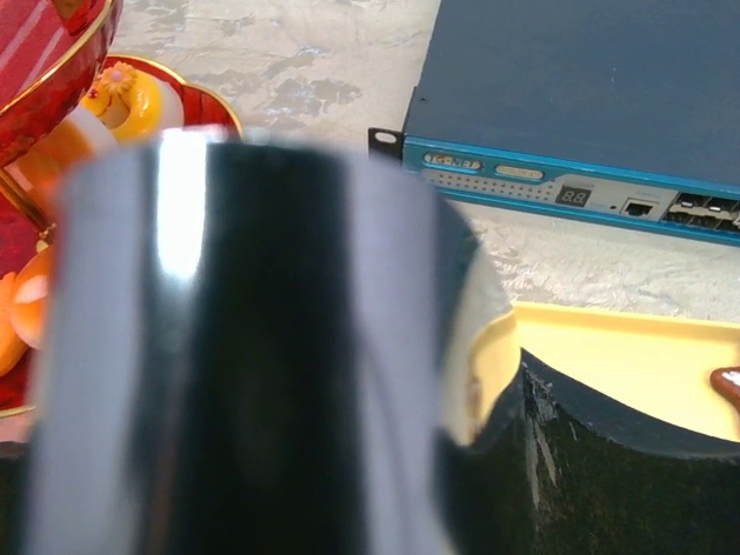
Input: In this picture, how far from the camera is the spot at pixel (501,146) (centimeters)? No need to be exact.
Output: 27 cm.
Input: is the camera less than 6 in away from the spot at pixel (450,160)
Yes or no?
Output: No.
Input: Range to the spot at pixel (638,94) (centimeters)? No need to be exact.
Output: 29 cm.
